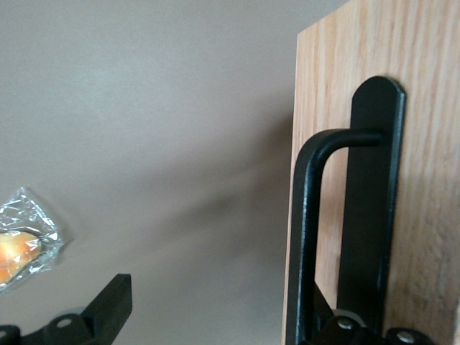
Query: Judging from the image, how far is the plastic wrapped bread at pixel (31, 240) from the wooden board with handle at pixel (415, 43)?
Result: 0.376m
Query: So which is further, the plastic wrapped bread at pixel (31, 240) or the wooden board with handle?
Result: The plastic wrapped bread
